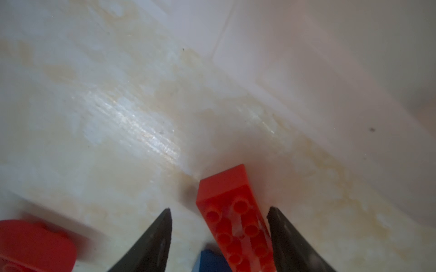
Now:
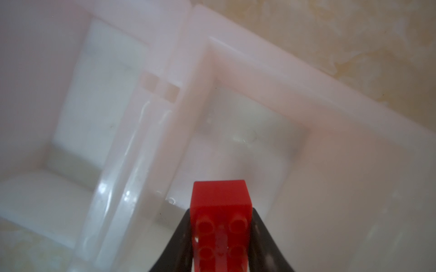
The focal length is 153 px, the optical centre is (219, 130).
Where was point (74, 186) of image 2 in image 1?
out of view
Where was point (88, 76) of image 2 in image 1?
out of view
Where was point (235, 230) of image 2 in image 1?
moved
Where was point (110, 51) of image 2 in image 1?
out of view
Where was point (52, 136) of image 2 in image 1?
out of view
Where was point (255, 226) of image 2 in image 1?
on the gripper
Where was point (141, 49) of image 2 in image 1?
out of view
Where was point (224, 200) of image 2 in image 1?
moved
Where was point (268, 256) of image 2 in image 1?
on the gripper
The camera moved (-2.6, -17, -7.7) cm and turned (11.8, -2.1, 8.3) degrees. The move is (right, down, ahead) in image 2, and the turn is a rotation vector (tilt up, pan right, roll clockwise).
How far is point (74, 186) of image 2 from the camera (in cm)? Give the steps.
Match in image 1: out of view, so can't triangulate
Depth by eye: about 14.7 cm
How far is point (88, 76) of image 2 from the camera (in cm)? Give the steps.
Match in image 1: out of view, so can't triangulate
Depth by eye: about 14.0 cm
